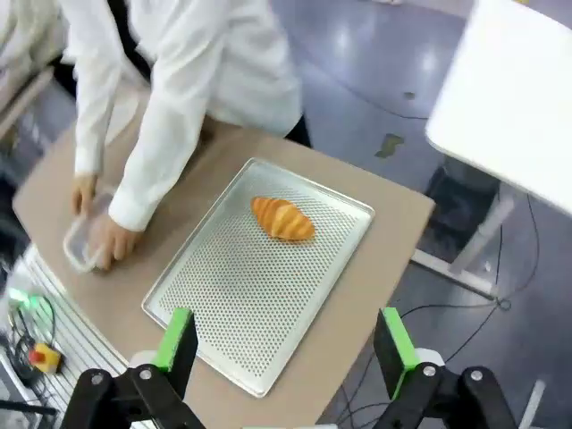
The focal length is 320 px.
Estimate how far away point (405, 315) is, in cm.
133.8
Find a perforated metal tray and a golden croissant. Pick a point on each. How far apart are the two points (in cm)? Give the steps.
Perforated metal tray: at (233, 305), depth ≈ 58.3 cm
Golden croissant: at (281, 219), depth ≈ 59.7 cm
Offset in the image plane ≈ 18.2 cm
Depth offset = 59.7 - 58.3 = 1.4 cm
Straight-line distance = √(offset in the image plane² + depth offset²) = √(18.2² + 1.4²) = 18.3 cm
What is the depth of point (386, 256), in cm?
57.7
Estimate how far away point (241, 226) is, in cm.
65.9
